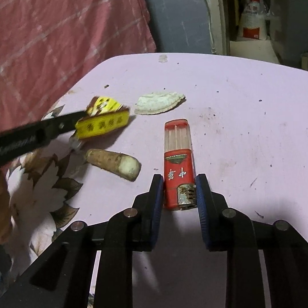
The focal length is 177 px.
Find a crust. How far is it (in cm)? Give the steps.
Location: (160, 102)
Opposite edges: (134, 106), (185, 99)
Size in pixels = √((185 − 134)² + (106 − 99)²) = 51 px
Physical size ≈ 6.0 cm
Distance from the camera = focal length × physical size ÷ size in pixels = 177 × 6.0 ÷ 51 = 20.8 cm
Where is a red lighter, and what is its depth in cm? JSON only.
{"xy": [179, 162], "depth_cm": 13.2}
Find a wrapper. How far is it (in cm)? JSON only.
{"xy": [104, 119], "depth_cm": 15.5}
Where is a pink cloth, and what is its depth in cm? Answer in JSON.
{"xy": [64, 20], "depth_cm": 25.0}
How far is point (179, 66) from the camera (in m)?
0.239
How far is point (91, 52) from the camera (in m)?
0.342
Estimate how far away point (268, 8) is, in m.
1.031
